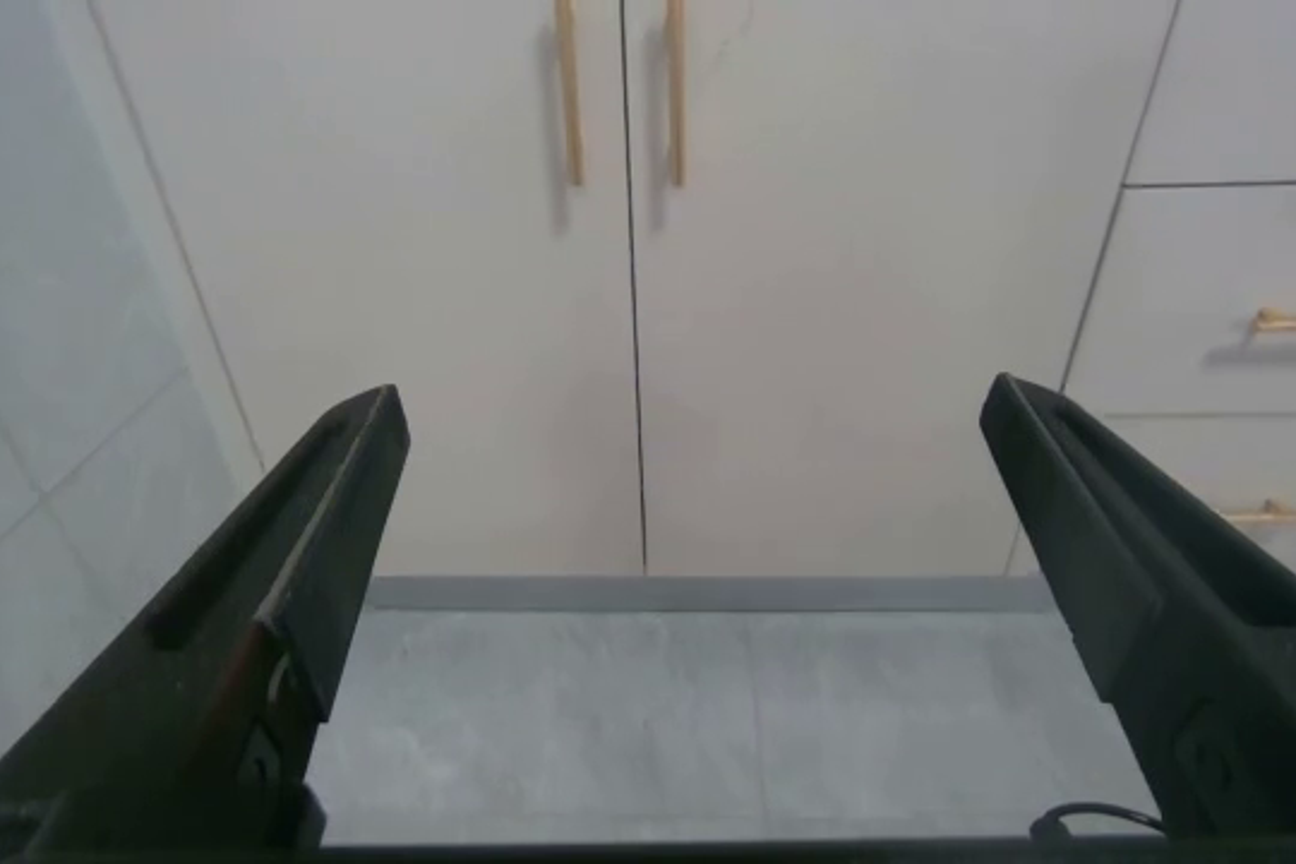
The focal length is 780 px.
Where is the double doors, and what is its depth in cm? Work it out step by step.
Position in the image: (884, 286)
Edges: (200, 288), (1086, 288)
Size in pixels = 1086 - 200 = 886 px
Physical size: about 81.4 cm
Distance = focal length * physical size / size in pixels = 780 * 81.4 / 886 = 71.7 cm
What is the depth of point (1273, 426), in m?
0.777
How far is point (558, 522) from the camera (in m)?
0.887
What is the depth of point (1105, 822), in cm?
78.2
